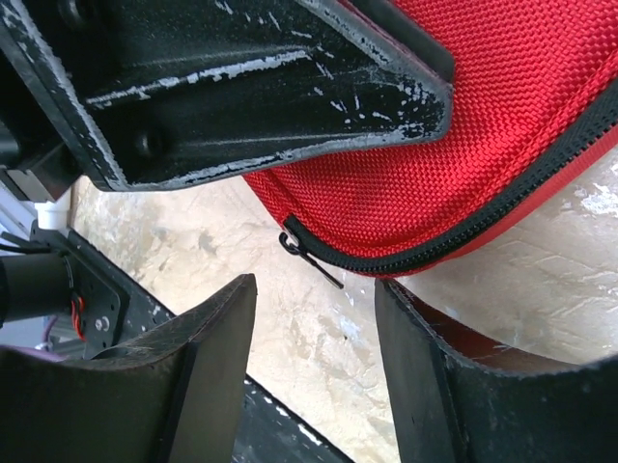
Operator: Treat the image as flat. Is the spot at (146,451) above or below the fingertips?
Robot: below
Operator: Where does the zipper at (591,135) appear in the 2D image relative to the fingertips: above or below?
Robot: above
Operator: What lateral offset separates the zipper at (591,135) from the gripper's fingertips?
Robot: 2.4 in right
